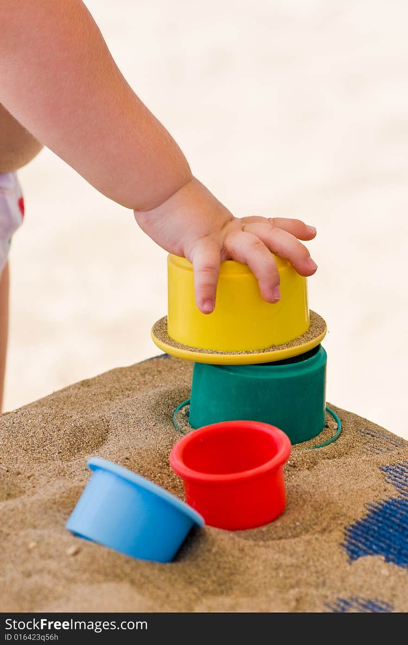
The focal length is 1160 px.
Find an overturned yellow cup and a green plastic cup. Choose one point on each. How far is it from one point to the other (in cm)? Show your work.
Overturned yellow cup: at (233, 312), depth: about 61.7 cm
Green plastic cup: at (264, 394), depth: about 62.5 cm
Difference across the image: about 4.7 cm
Depth difference = 62.5 - 61.7 = 0.8 cm
Distance = sqrt(difference across the image^2 + depth difference^2) = sqrt(4.7^2 + 0.8^2) = 4.8 cm
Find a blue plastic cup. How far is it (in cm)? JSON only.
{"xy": [131, 514], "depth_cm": 50.7}
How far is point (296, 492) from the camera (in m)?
0.570
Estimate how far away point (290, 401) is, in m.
0.628
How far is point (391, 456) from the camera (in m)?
0.614
